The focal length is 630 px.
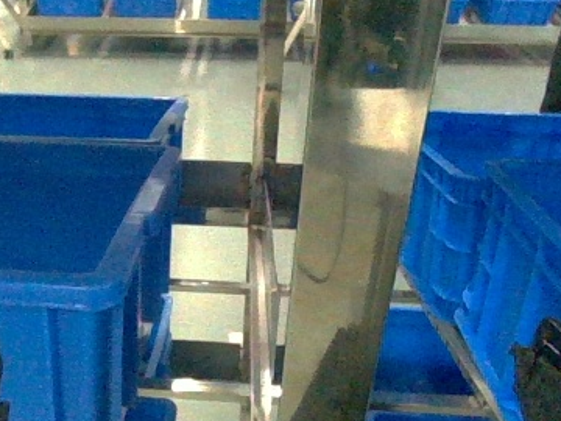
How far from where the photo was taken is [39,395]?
0.364 metres

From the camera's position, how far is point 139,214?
1.468 ft

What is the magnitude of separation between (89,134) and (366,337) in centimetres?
82.7

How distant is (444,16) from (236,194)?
2.815ft

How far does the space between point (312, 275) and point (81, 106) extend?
0.836m

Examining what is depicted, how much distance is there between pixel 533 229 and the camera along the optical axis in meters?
0.480

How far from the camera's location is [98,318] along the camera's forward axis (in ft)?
1.158

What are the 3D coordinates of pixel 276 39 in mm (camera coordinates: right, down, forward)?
(-7, -254, 941)

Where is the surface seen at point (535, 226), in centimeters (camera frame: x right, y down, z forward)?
(18.2, 1.2, 47.5)

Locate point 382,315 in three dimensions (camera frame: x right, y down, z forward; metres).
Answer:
(0.041, 0.043, 0.263)

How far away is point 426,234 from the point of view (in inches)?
28.63

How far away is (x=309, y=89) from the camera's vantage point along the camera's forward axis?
0.221 meters

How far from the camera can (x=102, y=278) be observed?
34.1 centimetres

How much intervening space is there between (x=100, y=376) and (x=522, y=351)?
31.4 centimetres

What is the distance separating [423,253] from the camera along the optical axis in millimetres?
732

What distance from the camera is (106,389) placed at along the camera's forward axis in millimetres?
387

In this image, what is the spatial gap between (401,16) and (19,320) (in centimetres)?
26.5
